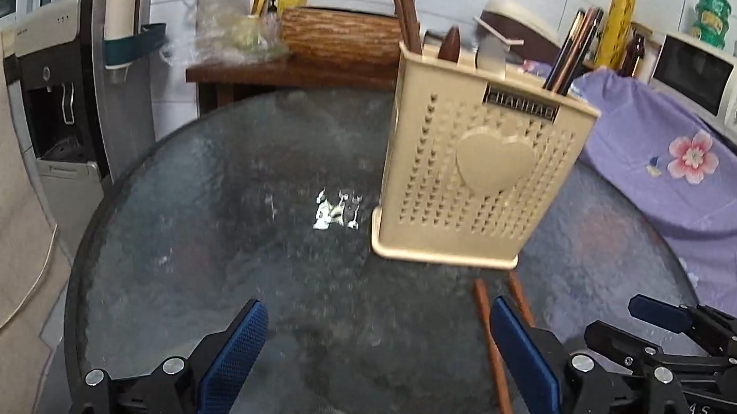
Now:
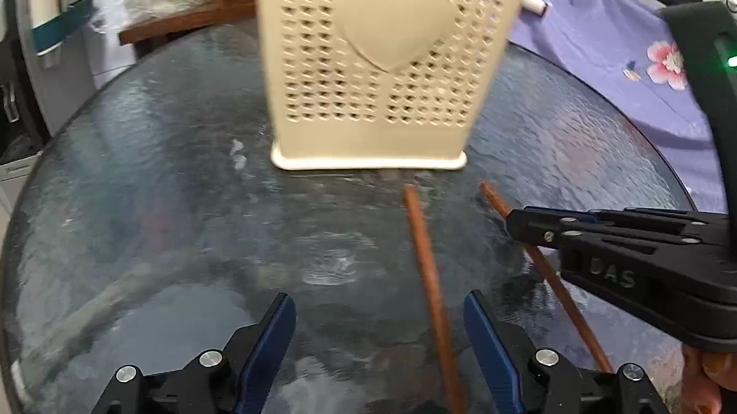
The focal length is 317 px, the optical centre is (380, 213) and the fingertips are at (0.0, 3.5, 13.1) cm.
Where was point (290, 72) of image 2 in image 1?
[410, 186]
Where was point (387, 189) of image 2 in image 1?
[451, 277]
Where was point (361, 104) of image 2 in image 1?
[454, 216]
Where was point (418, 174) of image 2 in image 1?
[479, 269]
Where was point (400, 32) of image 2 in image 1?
[496, 171]
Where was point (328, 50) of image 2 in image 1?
[442, 175]
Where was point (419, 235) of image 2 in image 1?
[482, 319]
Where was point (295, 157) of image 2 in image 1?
[393, 248]
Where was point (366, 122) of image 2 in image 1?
[454, 230]
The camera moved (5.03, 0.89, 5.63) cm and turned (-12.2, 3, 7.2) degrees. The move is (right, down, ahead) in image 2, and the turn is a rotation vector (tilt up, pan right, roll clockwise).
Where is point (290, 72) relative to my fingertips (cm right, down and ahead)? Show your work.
Same point in image 1: (410, 186)
Lens distortion: too large to triangulate
Estimated depth ≈ 15.0 cm
Right of the camera ≈ -4.8 cm
Down from the camera ≈ -7.4 cm
Offset = (right, down, depth) - fingertips = (-4.8, -7.4, 15.0) - (0.0, 3.5, 13.1) = (-4.8, -10.9, 1.9) cm
Between the fingers? no
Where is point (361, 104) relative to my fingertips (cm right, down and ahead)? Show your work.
Same point in image 1: (454, 216)
Lens distortion: small
With the camera's turn undone = (454, 216) rotated by (12.2, -3, -7.2) degrees = (434, 140)
Disparity in x = 434 - 361 = 73 px
Pixels from centre = 434 - 380 = 54 px
Depth = (focal length * move right - pixels from centre * move ahead) / disparity = (317 * 5.03 - 54 * 5.63) / 73 = (1594.51 - 304.02) / 73 = 1290.49 / 73 = 17.7 cm
Right of the camera ≈ -1.1 cm
Down from the camera ≈ -6.3 cm
Offset = (right, down, depth) - fingertips = (-1.1, -6.3, 17.7) - (0.0, 3.5, 13.1) = (-1.1, -9.8, 4.6) cm
Between the fingers? no
